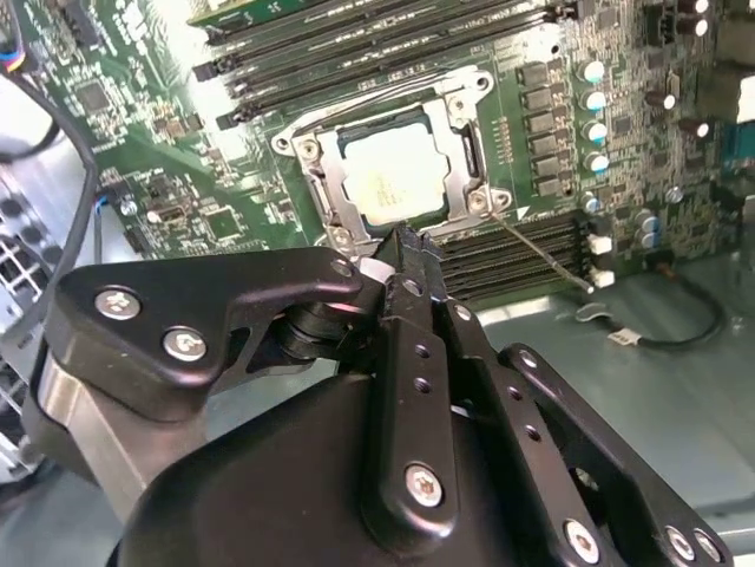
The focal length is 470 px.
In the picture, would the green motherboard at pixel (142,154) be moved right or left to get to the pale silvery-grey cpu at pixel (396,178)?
right
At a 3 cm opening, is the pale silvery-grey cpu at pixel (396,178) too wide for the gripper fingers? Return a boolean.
true
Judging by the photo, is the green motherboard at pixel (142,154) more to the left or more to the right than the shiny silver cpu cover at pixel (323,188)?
left
